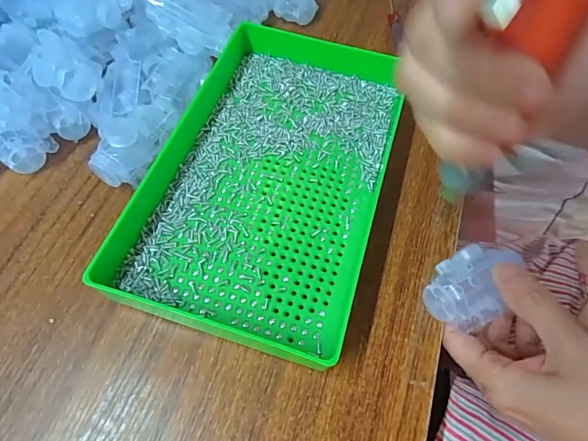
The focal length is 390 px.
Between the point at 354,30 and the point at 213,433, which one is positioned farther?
the point at 354,30

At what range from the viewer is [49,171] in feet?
0.97

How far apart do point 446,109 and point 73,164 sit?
0.27m

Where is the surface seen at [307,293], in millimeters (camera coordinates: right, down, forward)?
(9, 47, 247)

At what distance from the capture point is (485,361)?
0.22 meters

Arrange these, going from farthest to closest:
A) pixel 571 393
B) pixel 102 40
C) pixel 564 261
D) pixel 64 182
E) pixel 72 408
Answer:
pixel 564 261
pixel 102 40
pixel 64 182
pixel 72 408
pixel 571 393

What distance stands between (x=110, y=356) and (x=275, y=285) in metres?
0.11

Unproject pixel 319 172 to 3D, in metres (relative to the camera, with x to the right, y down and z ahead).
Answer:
(0.019, -0.035, 0.291)

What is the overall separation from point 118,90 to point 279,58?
13.6 centimetres

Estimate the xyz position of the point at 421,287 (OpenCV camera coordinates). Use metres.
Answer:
(0.087, 0.045, 0.263)

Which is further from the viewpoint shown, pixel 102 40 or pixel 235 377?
pixel 102 40

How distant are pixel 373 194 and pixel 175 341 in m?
0.17

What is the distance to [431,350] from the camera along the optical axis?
0.24 m

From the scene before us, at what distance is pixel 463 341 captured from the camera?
0.791 ft

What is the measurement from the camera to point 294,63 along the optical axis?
0.34m

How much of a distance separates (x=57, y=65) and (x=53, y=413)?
22.8cm

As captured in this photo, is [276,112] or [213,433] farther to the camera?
[276,112]

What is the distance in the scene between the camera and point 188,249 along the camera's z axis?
0.845 ft

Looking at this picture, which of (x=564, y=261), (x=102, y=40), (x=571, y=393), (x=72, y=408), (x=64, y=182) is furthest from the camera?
(x=564, y=261)

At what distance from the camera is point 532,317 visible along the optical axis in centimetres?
21.3

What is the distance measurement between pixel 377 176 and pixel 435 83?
13.7 cm

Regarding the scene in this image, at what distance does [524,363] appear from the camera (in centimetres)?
21.5

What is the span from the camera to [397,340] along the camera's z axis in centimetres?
24.6
